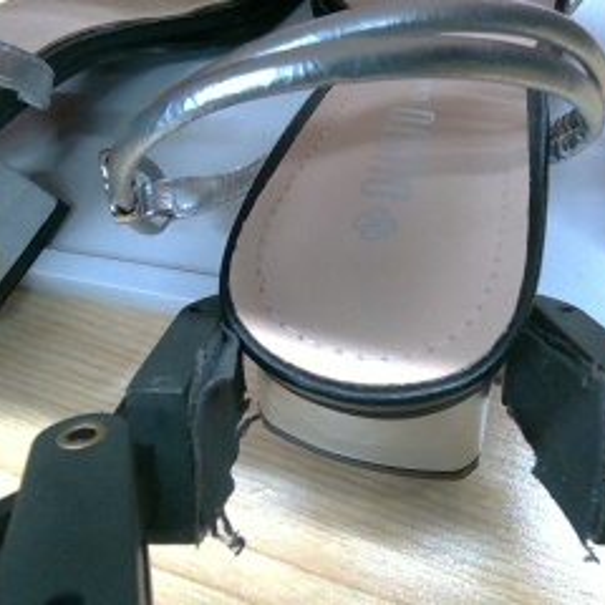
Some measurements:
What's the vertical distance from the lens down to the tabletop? The lens's height over the tabletop is 14.0 centimeters.
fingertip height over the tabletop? The fingertips are 3.7 centimeters off the tabletop.
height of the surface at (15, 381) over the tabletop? Measured up from the tabletop, the surface at (15, 381) is at 0.0 centimeters.
